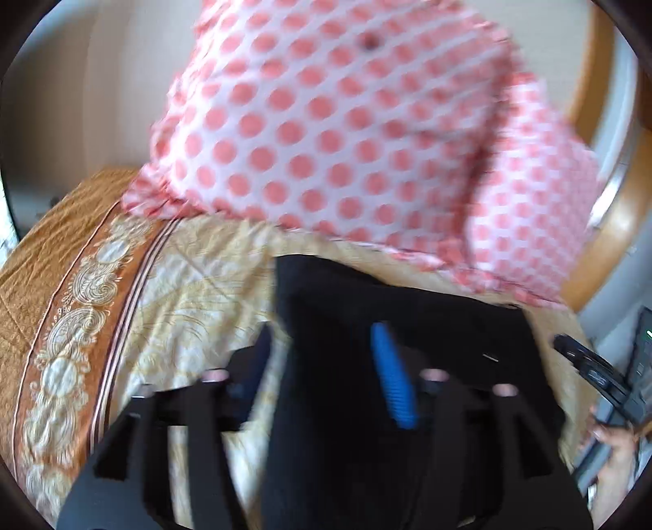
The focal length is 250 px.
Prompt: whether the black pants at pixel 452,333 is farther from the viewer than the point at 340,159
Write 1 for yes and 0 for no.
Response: 0

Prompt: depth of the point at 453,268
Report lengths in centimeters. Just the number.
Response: 34.1

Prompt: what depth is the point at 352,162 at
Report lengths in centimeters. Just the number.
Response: 26.7

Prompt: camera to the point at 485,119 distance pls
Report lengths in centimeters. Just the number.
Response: 27.4

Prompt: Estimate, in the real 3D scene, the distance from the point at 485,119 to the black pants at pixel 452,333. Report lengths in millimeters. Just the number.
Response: 317

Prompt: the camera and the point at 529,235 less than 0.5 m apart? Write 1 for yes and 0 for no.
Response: 1

